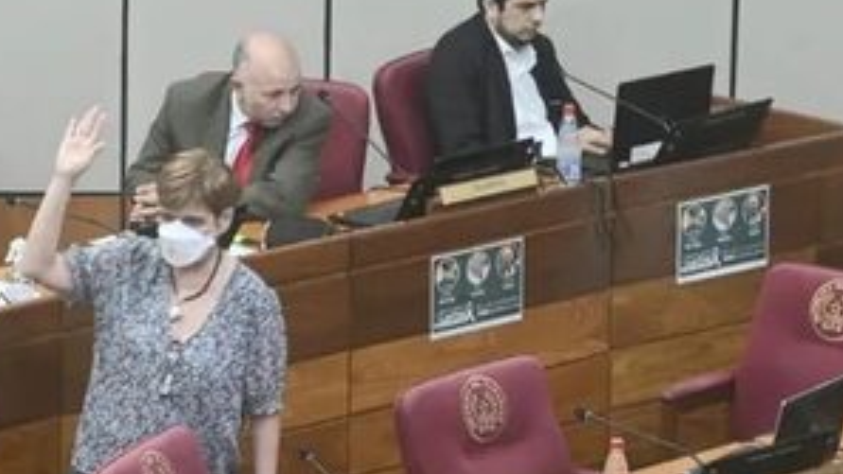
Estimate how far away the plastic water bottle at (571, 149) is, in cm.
1741.4
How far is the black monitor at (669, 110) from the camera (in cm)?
1782.2
